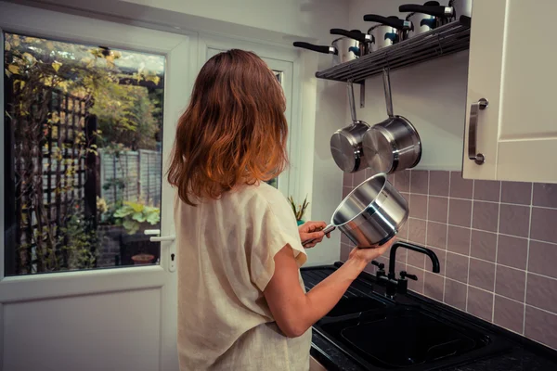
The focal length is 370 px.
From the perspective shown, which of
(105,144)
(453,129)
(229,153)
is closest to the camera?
(229,153)

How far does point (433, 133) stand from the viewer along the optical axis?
1445mm

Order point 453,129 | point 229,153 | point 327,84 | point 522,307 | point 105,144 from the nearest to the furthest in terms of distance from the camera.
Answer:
point 229,153
point 522,307
point 453,129
point 105,144
point 327,84

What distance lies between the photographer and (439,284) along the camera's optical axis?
1.41 m

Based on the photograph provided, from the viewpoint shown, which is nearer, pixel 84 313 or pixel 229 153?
pixel 229 153

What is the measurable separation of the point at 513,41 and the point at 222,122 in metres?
0.63

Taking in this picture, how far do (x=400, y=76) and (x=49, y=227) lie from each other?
1.60 meters

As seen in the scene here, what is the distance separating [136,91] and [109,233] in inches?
25.2

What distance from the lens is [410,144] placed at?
4.71ft

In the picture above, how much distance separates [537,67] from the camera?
74cm

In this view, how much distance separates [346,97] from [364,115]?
0.21 metres

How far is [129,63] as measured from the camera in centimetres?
163

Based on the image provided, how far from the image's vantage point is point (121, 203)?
1.67 m

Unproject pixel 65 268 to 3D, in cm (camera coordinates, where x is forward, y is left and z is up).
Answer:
(157, 90, -35)

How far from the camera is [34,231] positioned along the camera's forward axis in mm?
1522

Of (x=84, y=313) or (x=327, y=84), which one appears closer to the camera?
(x=84, y=313)

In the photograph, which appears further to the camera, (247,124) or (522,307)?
(522,307)

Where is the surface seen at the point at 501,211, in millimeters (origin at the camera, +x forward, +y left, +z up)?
(1200, -717, -85)

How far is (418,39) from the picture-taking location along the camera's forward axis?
3.90ft

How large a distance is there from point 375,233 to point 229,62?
1.72 feet

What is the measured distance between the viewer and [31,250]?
152 centimetres

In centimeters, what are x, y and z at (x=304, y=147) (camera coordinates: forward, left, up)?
(199, -14, 20)

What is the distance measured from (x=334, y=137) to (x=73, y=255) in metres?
1.24
